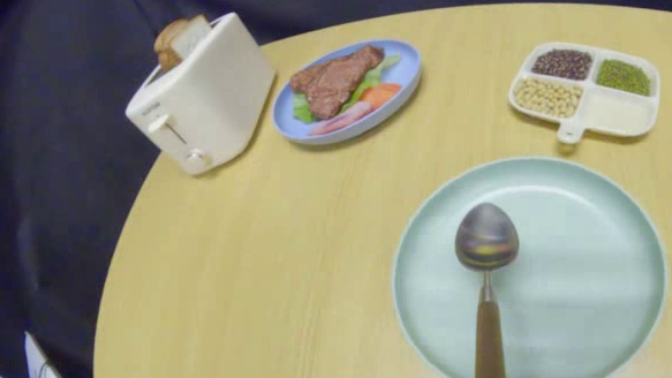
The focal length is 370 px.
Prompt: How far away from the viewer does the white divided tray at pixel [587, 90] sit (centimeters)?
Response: 31.0

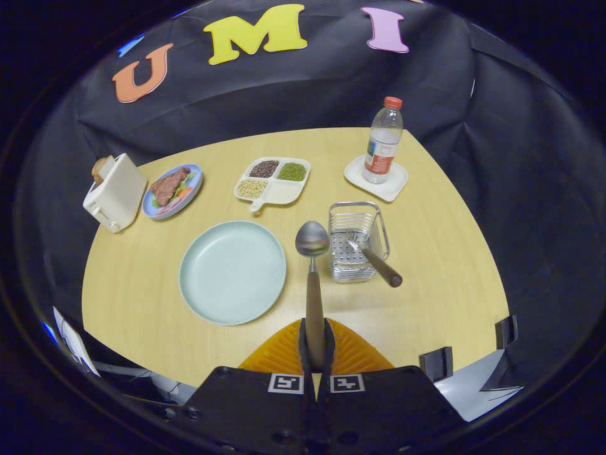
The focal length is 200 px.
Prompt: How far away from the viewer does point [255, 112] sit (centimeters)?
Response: 61.2

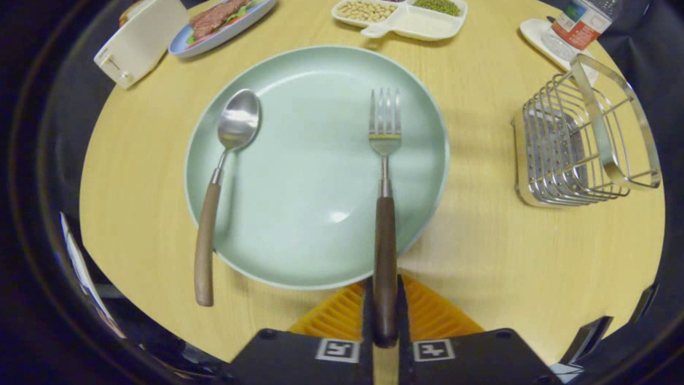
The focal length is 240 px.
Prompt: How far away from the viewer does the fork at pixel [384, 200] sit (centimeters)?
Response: 14.4

